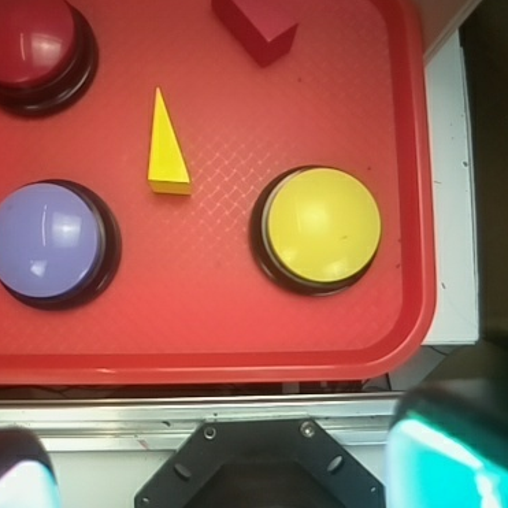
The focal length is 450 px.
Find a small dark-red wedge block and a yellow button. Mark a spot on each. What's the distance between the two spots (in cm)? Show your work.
Small dark-red wedge block: pixel (256, 23), depth ≈ 28.8 cm
Yellow button: pixel (318, 229), depth ≈ 28.1 cm
Offset in the image plane ≈ 14.1 cm
Depth offset = 28.8 − 28.1 = 0.7 cm
Straight-line distance = √(offset in the image plane² + depth offset²) = √(14.1² + 0.7²) = 14.1 cm
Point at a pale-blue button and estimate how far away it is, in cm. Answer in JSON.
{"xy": [51, 243], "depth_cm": 27.5}
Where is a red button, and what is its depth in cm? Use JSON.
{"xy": [30, 47], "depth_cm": 27.8}
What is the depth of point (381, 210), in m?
0.317
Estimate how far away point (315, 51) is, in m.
0.321
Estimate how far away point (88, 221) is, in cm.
28.0
